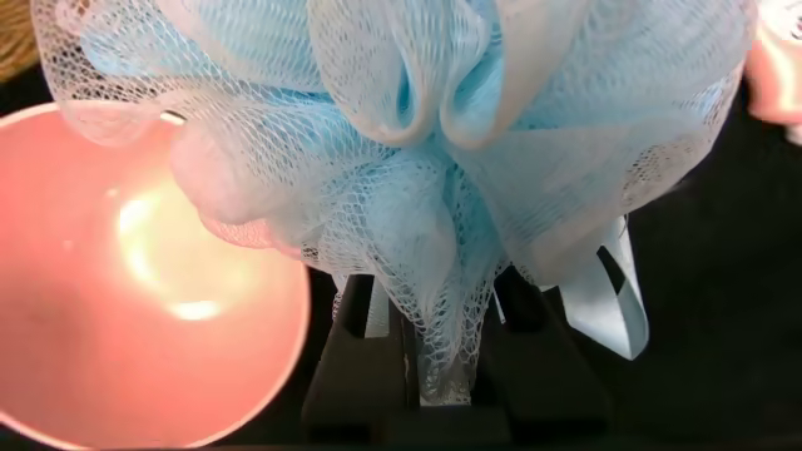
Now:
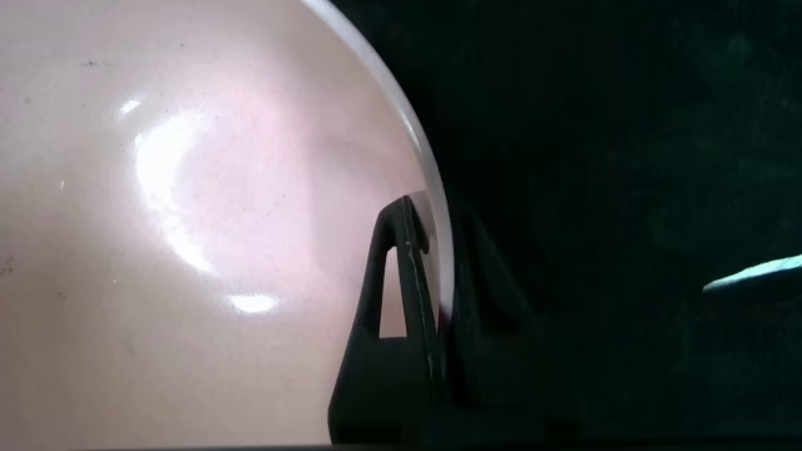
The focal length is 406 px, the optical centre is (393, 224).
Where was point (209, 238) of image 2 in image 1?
[158, 274]
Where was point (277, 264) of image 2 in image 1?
[203, 283]
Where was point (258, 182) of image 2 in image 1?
[182, 229]
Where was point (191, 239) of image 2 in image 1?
[146, 277]
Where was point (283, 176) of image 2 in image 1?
[196, 221]
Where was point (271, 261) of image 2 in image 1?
[199, 281]
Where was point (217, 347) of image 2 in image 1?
[169, 349]
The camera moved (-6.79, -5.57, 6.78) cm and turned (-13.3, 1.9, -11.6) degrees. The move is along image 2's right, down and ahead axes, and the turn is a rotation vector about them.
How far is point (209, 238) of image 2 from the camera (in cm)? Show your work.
Match in image 1: (158, 274)
Lens distortion: small
Corrected for the turn = (158, 274) rotated by (13.3, -1.9, 11.6) degrees = (141, 129)
Disparity in y = 129 − 238 = -109 px
Pixels from centre = 129 − 224 = -95 px
Depth = (focal length × move down − pixels from centre × move ahead) / disparity = (406 × (-5.57) − (-95) × 6.78) / (-109) = (-2261.42 − (-644.1)) / (-109) = -1617.32 / (-109) = 14.8 cm
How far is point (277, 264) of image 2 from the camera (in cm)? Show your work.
Match in image 1: (203, 283)
Lens distortion: small
Corrected for the turn = (203, 283) rotated by (13.3, -1.9, 11.6) degrees = (187, 147)
Disparity in y = 147 − 264 = -117 px
Pixels from centre = 147 − 224 = -77 px
Depth = (focal length × move down − pixels from centre × move ahead) / disparity = (406 × (-5.57) − (-77) × 6.78) / (-117) = (-2261.42 − (-522.06)) / (-117) = -1739.36 / (-117) = 14.9 cm
